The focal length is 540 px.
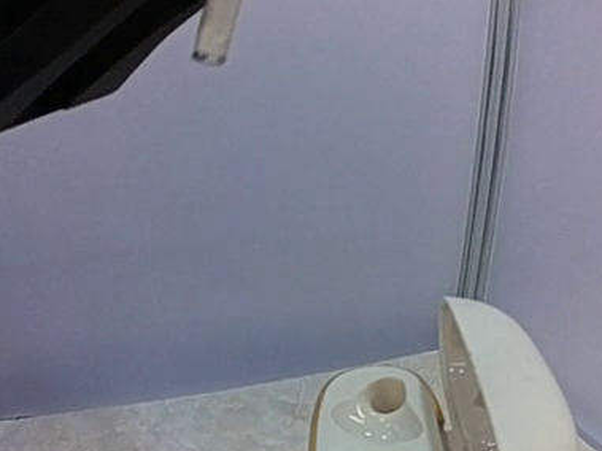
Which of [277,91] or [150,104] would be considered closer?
[150,104]

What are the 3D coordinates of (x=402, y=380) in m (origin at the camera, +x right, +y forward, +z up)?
(0.018, 0.092, -0.028)

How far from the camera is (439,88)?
2.272 feet

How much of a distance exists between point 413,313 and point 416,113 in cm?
29.5

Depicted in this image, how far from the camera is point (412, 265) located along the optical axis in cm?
76.2

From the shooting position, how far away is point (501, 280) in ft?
2.403

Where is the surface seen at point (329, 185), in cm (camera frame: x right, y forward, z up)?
(3.6, 68.6, 5.1)

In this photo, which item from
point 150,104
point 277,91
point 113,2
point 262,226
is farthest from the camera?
point 262,226

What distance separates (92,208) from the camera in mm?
601

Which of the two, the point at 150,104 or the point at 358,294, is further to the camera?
the point at 358,294

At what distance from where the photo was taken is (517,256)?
698 millimetres

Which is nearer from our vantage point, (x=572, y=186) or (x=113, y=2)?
(x=113, y=2)

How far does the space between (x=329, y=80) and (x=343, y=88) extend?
21 mm

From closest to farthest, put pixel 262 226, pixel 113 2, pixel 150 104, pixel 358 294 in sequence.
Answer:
1. pixel 113 2
2. pixel 150 104
3. pixel 262 226
4. pixel 358 294

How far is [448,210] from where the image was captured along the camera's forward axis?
75.4cm

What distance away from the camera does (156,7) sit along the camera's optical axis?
0.107m

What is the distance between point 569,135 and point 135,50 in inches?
23.39

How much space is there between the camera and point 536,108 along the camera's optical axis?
0.642 m

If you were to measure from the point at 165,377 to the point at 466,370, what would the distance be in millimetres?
667

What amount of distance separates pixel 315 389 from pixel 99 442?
27.2 cm

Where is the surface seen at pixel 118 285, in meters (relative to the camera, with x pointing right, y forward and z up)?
(-0.224, 0.635, -0.069)

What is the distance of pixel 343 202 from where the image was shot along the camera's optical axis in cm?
69.9

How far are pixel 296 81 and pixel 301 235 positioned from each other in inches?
7.64
